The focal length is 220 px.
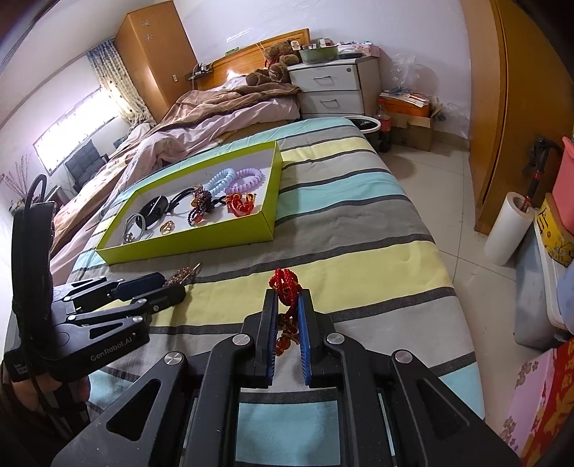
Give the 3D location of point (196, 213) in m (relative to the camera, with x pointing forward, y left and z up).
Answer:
(0.251, 0.108, 0.033)

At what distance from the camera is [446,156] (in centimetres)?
100.4

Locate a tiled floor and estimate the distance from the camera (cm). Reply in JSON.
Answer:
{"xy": [463, 216], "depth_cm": 73.4}

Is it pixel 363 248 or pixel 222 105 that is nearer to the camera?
pixel 363 248

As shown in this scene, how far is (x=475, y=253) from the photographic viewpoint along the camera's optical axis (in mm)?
615

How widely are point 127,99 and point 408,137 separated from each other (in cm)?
303.9

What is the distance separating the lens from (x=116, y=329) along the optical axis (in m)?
0.095

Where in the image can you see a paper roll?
(508,230)

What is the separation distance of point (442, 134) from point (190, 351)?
5.394ft

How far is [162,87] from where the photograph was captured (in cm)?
163.9

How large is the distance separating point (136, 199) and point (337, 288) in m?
0.381

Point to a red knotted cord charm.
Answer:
(285, 282)

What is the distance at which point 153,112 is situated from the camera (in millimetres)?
2035

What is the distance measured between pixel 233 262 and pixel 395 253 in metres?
0.139

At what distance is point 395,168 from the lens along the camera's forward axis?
1047mm

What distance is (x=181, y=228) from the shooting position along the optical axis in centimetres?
25.4

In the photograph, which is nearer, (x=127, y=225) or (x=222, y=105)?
(x=127, y=225)

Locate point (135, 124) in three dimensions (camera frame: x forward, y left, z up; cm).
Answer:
(201.3, 188.9, 147.4)

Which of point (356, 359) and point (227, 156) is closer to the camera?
point (356, 359)

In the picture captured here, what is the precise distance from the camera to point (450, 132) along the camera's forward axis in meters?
1.008
